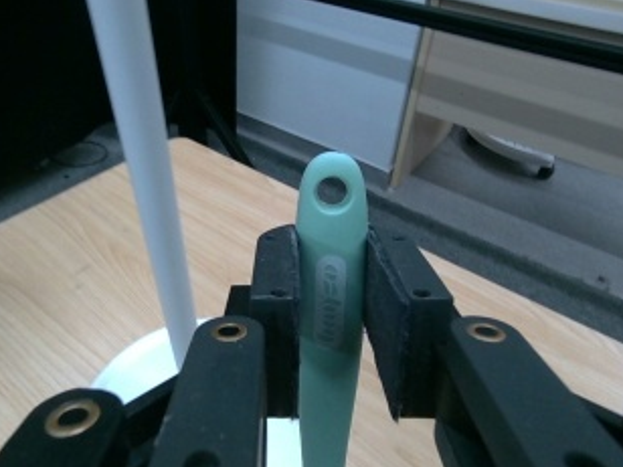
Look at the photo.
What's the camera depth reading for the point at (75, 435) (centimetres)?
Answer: Approximately 5 cm
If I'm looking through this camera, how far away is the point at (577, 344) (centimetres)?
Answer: Approximately 46 cm
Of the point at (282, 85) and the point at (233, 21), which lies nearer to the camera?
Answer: The point at (233, 21)
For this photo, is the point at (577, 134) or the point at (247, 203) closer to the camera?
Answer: The point at (247, 203)
